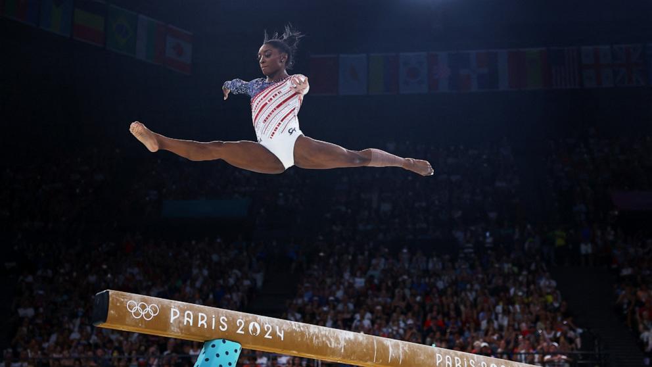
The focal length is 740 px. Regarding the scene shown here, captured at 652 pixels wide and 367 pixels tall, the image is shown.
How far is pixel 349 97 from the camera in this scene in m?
25.7

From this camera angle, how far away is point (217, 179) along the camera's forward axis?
22859mm

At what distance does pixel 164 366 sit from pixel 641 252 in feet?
35.8

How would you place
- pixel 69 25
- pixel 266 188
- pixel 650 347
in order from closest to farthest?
pixel 650 347 → pixel 69 25 → pixel 266 188

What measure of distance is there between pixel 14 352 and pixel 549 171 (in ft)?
50.4

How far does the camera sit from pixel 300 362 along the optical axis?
13305 mm

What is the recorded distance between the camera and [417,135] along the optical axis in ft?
82.9

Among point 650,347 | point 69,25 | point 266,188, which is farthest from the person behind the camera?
point 266,188

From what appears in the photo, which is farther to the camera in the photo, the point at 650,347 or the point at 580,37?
the point at 580,37

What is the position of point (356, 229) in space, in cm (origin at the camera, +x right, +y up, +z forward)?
(84, -127, 2028)

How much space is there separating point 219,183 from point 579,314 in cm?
1119

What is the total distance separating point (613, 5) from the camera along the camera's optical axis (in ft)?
77.8

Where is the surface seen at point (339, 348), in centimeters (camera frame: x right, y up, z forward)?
(9, -109, 489)

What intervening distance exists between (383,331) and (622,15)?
15.3 meters

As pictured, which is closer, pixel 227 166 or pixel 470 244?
pixel 470 244

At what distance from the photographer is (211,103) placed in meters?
25.7

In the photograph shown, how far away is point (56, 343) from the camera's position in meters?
15.2

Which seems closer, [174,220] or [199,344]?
[199,344]

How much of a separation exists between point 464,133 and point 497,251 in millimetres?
7842

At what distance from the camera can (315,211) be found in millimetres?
21891

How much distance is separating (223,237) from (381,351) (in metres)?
16.7

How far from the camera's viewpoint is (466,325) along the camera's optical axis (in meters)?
14.3

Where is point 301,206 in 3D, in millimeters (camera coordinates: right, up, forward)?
(-729, -670, 21828)
